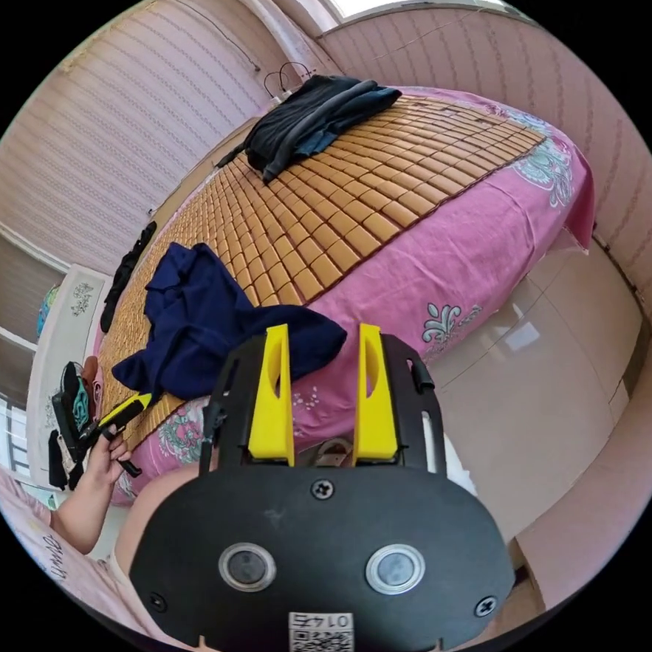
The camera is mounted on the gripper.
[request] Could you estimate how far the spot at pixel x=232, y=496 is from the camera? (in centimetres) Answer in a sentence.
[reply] The estimated depth of the spot at pixel x=232, y=496 from the camera is 4.0 cm.
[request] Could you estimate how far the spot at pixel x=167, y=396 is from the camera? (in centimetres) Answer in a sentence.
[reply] The estimated depth of the spot at pixel x=167, y=396 from the camera is 29.8 cm.
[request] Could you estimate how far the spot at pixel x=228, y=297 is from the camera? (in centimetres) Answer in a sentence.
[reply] The estimated depth of the spot at pixel x=228, y=297 from the camera is 28.5 cm.
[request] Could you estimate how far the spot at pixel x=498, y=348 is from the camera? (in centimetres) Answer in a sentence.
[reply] The estimated depth of the spot at pixel x=498, y=348 from the camera is 56.6 cm.
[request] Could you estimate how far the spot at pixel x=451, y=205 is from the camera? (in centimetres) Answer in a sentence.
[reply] The estimated depth of the spot at pixel x=451, y=205 from the camera is 18.5 cm.
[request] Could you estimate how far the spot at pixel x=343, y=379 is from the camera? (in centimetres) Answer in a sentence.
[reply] The estimated depth of the spot at pixel x=343, y=379 from the camera is 21.0 cm.
